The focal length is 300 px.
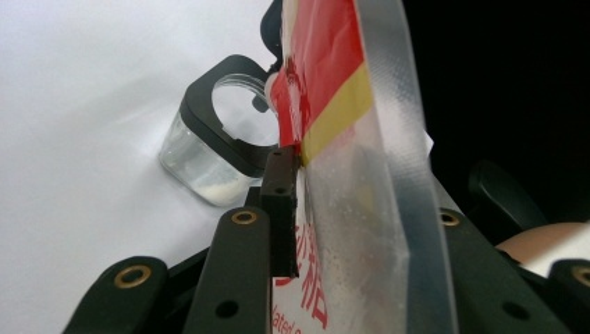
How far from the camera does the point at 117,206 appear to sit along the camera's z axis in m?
0.21

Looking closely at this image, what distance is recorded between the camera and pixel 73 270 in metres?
0.18

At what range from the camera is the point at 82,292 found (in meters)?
0.18

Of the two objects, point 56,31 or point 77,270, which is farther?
point 56,31

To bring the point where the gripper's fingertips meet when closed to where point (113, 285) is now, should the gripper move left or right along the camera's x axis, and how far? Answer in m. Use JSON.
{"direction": "left", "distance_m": 0.045}

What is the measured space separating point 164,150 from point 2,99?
10.3cm

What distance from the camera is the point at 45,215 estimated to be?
18.3cm

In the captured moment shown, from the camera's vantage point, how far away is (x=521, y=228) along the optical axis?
37.6cm

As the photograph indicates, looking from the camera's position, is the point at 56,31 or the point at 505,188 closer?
the point at 56,31

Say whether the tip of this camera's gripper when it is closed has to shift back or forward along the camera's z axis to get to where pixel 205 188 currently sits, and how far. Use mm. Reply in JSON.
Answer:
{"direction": "forward", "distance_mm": 112}

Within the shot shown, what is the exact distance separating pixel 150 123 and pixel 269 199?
0.20m

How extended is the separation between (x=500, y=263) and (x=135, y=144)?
0.784 feet

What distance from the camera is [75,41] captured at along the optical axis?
237mm

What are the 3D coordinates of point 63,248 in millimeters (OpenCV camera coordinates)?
(-140, 49, 181)

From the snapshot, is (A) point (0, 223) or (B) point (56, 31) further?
(B) point (56, 31)

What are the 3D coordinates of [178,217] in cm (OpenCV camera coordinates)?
(-8.7, 3.8, 22.6)

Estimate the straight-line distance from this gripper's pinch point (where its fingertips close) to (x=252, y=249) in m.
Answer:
0.05

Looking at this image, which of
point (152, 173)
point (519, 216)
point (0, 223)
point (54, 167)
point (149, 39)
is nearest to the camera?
point (0, 223)

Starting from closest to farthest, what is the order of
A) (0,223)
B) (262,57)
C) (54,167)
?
(0,223) → (54,167) → (262,57)

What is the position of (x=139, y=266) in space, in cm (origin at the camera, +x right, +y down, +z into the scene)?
(-3.3, 2.1, 6.4)

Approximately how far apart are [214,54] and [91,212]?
193 millimetres

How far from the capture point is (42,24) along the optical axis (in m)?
0.23

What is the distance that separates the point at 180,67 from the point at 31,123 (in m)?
0.12

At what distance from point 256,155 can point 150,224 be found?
0.10m

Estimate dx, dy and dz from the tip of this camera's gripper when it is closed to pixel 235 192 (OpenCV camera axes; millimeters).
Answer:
(-53, 16, 106)

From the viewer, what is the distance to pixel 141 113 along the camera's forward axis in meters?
0.24

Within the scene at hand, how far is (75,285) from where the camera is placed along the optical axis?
0.581ft
